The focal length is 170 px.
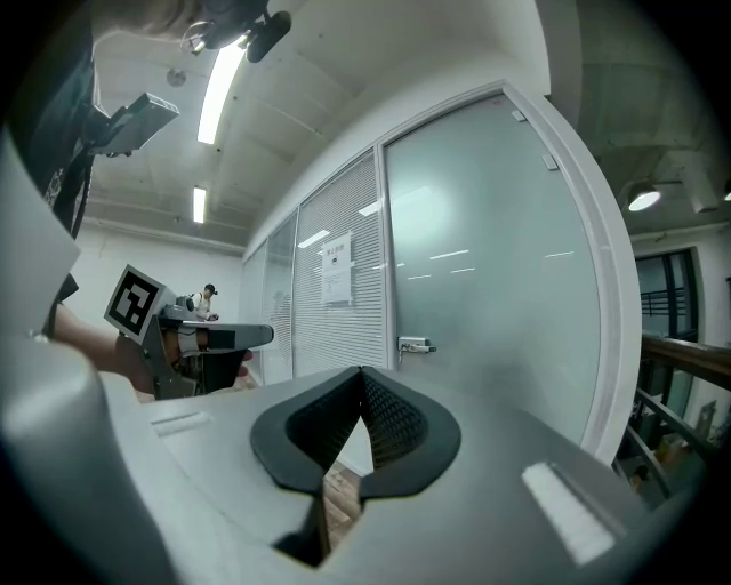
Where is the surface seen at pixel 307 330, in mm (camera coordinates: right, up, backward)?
(-452, -352, -1271)

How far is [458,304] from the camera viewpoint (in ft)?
2.076

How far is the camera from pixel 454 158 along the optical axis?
2.221ft

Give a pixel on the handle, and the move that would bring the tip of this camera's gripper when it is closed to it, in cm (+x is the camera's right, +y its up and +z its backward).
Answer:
[417, 344], offset (23.4, -20.8, -61.4)

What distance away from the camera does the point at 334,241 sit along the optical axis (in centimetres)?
116.5

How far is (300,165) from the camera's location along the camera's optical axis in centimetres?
191.2

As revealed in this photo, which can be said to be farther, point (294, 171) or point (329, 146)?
point (294, 171)

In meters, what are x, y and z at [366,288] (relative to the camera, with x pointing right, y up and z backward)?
(-0.001, -0.017, -0.924)

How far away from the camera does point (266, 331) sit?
18.9cm

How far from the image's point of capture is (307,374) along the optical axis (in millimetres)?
1223

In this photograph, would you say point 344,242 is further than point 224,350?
Yes

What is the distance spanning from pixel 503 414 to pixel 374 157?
1.526 m

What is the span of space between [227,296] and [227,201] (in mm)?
2159

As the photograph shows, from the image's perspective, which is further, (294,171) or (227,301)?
(227,301)

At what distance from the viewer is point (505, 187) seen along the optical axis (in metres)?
0.525

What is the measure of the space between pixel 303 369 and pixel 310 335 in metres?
0.320

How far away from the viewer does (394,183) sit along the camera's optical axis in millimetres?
914

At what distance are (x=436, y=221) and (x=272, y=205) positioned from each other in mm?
2762
